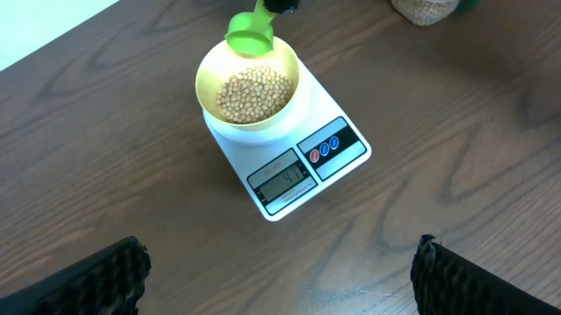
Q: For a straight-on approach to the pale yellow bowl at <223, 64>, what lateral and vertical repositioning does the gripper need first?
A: Translate 2.9 inches left and 0.9 inches up.
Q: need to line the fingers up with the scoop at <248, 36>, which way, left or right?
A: Going by the photo, left.
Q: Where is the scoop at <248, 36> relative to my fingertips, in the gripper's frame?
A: Shift 1.3 inches left, 2.3 inches up and 8.6 inches forward.
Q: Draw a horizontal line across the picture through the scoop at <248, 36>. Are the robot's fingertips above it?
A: No.
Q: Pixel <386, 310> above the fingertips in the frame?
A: No.
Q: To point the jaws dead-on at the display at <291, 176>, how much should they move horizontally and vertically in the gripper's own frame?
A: Shift 0.4 inches right and 3.8 inches down.
